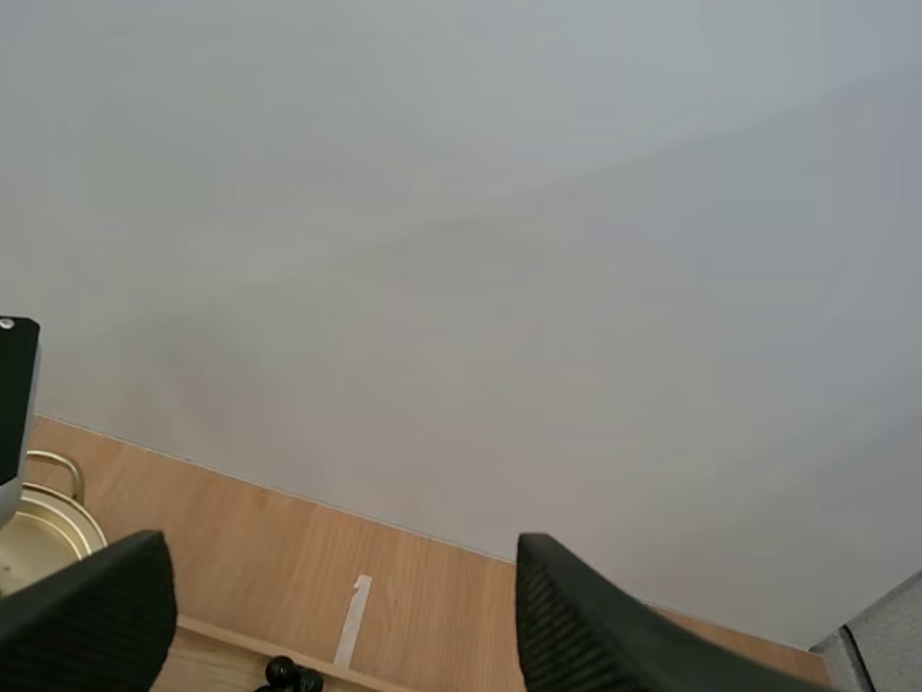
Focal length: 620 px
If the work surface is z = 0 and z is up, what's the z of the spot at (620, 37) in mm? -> About 415 millimeters.
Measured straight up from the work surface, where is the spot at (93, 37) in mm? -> About 340 millimeters.
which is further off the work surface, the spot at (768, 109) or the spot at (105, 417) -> The spot at (768, 109).
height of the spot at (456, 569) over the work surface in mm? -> About 0 millimeters.
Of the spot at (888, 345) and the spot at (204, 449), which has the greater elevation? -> The spot at (888, 345).
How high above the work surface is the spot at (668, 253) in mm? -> About 319 millimeters.
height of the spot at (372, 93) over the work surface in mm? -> About 355 millimeters.
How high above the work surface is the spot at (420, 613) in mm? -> About 0 millimeters.
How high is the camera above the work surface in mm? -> About 462 millimeters.
